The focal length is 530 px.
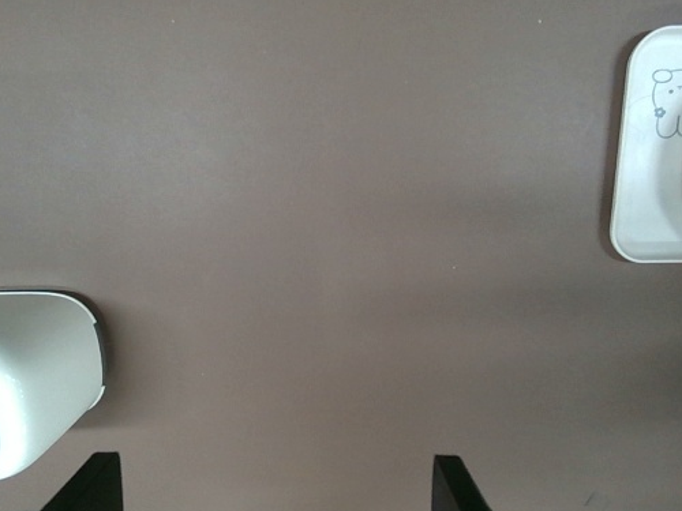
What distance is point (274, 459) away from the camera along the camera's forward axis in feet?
1.894

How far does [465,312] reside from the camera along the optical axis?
559 mm

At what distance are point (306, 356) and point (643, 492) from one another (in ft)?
1.361

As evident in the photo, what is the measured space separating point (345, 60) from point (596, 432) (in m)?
0.477

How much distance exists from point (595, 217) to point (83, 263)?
1.724 ft

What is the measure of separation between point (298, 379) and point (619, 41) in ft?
1.500

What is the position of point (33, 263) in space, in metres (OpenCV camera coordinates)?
(-0.322, 0.008, 0.532)

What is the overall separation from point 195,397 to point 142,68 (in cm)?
34.1

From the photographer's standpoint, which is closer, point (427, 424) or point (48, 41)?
point (48, 41)

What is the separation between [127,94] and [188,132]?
0.226 ft

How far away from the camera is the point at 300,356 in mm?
559

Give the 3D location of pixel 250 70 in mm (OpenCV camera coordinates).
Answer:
(-88, -177, 512)

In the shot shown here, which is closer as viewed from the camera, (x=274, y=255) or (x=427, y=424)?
(x=274, y=255)

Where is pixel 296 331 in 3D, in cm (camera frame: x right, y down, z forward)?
(-4.7, 8.1, 55.5)

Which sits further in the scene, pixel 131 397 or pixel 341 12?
pixel 131 397

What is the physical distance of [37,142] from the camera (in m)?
0.513

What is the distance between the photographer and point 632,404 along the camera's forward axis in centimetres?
58.3

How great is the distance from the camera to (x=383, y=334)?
559 mm

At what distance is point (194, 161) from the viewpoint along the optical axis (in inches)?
20.58

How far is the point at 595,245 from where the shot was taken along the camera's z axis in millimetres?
554

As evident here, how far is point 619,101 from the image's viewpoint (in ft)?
1.745
